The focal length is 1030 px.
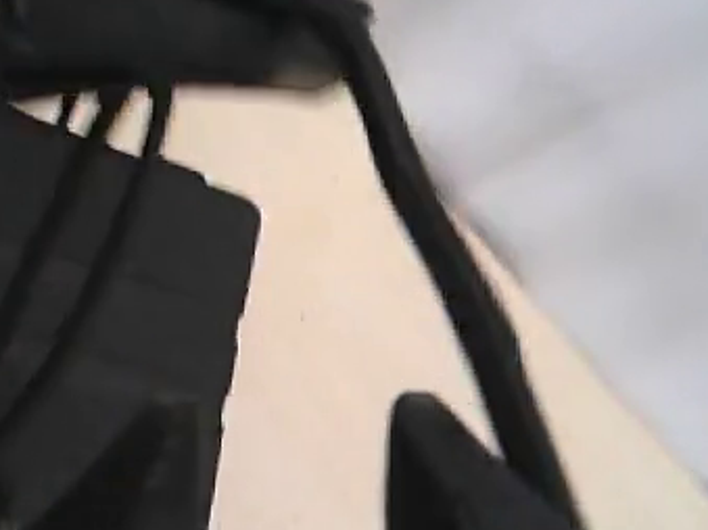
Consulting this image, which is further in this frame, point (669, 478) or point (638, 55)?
point (669, 478)

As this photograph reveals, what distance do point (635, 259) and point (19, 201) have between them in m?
0.337

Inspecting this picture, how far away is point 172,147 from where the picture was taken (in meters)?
0.553

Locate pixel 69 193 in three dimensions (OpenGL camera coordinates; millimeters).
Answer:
(-123, 31, -436)

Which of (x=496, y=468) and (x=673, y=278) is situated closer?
(x=496, y=468)

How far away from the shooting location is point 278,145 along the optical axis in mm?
598

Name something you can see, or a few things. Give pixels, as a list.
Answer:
- cord [456, 295]

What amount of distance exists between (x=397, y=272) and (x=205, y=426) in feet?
0.701

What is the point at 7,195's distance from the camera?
420mm

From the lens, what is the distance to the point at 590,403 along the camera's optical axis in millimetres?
661

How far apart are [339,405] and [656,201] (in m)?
0.197

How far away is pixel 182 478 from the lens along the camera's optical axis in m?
0.100

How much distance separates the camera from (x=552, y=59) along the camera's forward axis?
532mm

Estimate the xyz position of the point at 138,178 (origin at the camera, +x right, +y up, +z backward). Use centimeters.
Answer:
(-9.7, 3.9, -45.8)

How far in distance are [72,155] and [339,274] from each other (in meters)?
0.192

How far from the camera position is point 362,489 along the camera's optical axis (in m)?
0.544

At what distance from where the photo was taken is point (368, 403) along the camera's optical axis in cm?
56.6

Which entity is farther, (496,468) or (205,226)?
(205,226)
